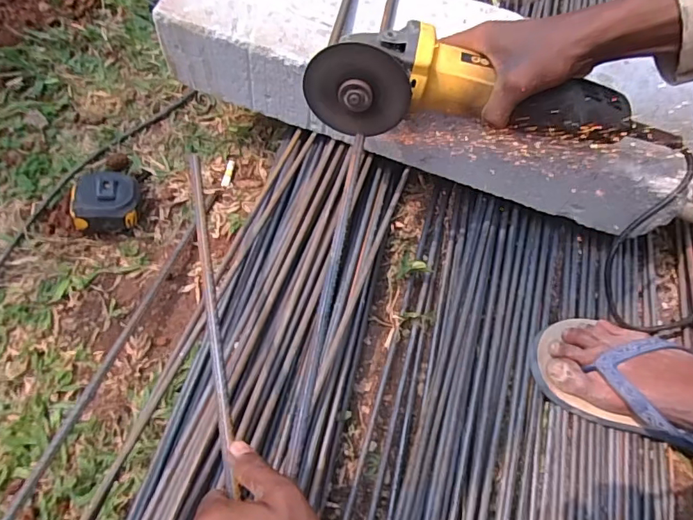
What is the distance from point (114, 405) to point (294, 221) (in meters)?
0.274

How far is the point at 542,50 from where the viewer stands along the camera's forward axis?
0.380 m

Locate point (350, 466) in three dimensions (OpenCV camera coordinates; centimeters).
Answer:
(0.4, 20.6, 47.1)

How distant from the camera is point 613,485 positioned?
17.98 inches

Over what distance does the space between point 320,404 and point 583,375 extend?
0.857 ft

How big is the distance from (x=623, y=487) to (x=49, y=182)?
775mm

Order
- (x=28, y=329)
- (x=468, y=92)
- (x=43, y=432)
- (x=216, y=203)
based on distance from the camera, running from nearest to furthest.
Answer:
(x=468, y=92) → (x=43, y=432) → (x=28, y=329) → (x=216, y=203)

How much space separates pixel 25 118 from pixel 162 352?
0.458 meters

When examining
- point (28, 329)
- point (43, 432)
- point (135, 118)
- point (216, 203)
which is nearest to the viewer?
point (43, 432)

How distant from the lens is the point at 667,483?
1.527 feet

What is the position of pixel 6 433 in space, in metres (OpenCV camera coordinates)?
(-0.350, 0.178, 0.485)

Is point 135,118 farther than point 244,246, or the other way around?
point 135,118

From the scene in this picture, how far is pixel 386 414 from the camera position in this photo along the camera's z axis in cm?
49.4

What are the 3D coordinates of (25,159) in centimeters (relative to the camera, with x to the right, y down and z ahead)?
(-45.6, -14.3, 67.0)

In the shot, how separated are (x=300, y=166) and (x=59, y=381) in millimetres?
358

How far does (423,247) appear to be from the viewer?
0.590m

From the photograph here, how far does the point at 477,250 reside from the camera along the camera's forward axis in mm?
553

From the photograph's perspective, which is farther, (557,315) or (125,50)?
(125,50)

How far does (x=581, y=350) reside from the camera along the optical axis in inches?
19.02

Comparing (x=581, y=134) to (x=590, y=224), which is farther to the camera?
(x=590, y=224)

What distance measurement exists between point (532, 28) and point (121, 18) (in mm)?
750

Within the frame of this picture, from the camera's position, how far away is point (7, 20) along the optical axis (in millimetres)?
815

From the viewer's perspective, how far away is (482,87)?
0.411 m
